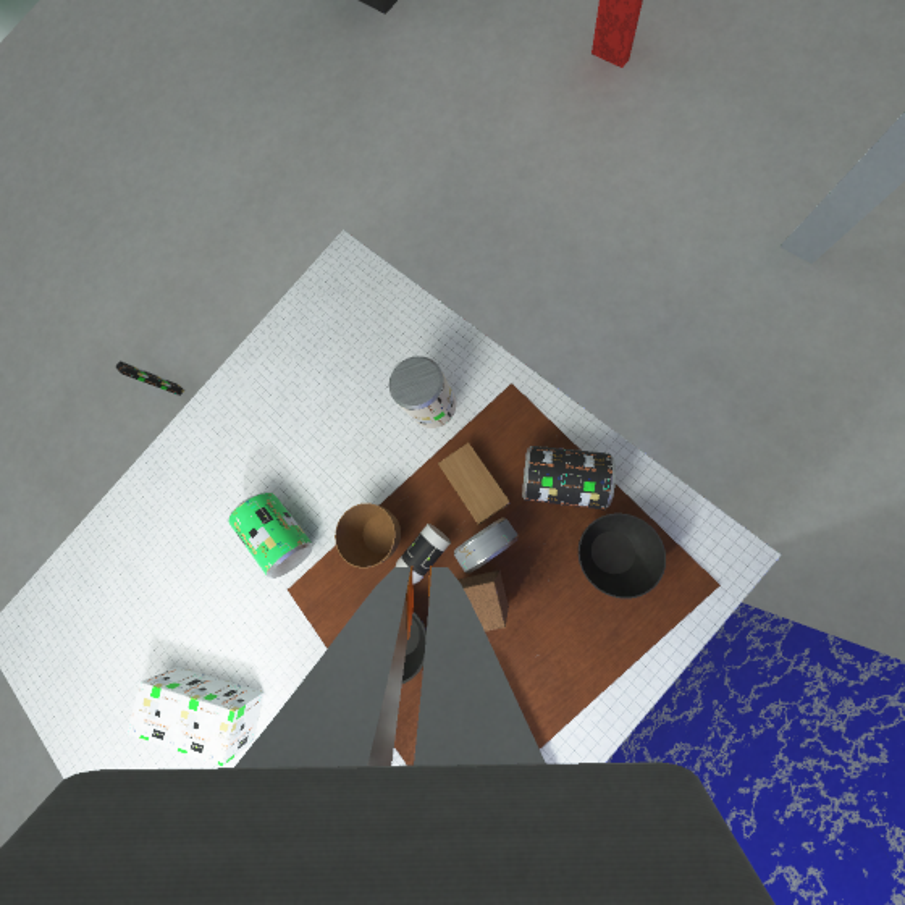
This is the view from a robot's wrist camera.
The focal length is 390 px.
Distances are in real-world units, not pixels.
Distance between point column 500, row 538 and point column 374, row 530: 208 mm
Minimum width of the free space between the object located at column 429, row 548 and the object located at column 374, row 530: 11 mm
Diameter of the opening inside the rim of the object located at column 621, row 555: 98 mm
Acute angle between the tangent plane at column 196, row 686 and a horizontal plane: 90 degrees
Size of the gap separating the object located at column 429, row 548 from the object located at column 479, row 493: 47 mm
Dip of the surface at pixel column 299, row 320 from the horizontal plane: 0 degrees
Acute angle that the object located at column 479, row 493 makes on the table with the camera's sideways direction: 56 degrees
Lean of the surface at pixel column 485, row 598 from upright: 90 degrees
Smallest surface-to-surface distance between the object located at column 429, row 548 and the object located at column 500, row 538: 15 mm
